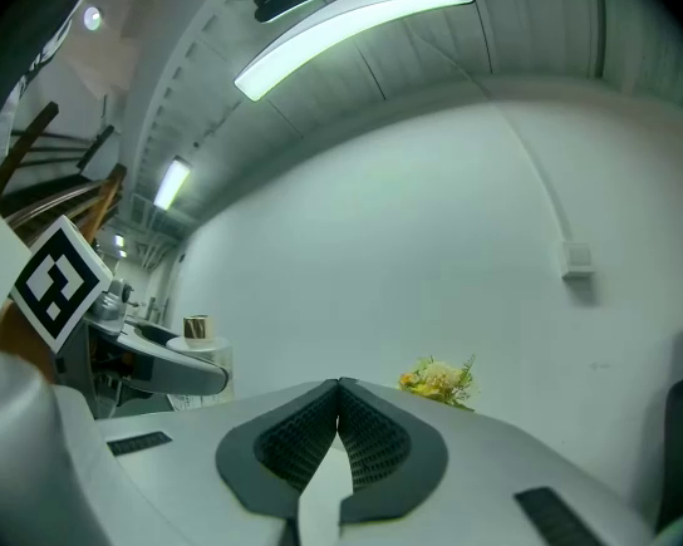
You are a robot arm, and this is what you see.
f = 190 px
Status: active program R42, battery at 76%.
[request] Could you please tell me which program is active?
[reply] The active program is R42.
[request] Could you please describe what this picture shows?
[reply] It is a wide-angle indoor view over a gripper with dark textured fingers, facing a plain white wall, with long ceiling lights above and a black-and-white square marker on the left.
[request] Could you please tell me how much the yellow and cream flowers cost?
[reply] Sorry, the photo can't tell me that.
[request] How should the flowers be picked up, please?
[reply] Please grip them gently and low down, so the petals aren't crushed.
[request] Can you tell how far point (401, 247) is from the camera?
[reply] 600 millimetres
[request] Please determine whether point (382, 355) is closer to the camera than the point at (197, 328). Write 1 for yes and 0 for no.
[reply] 0
[request] What depth would a depth sensor at the camera report for the flowers at (438, 380)?
[reply] 275 millimetres
